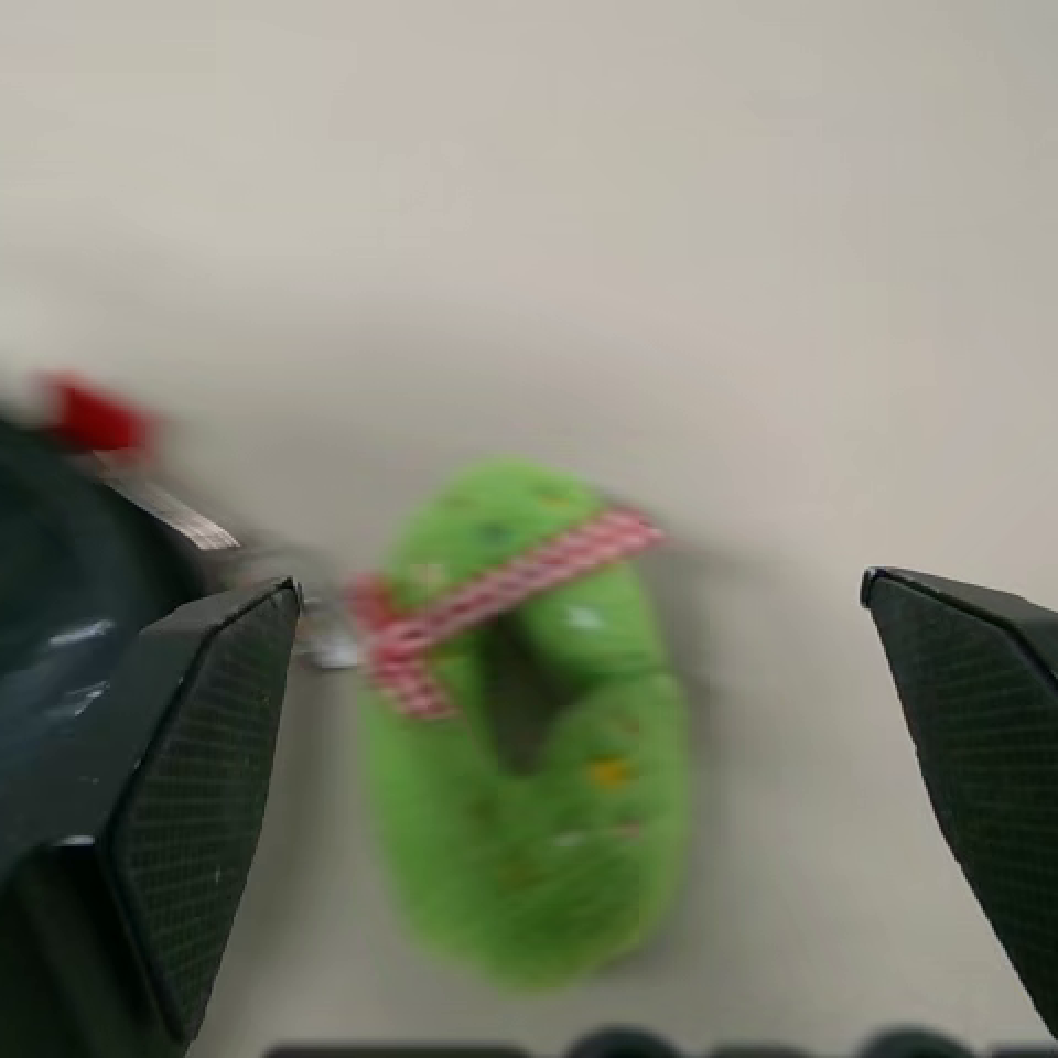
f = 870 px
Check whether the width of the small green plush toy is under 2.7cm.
no

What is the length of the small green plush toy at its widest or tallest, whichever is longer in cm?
8.5cm

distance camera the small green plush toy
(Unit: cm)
12.9cm

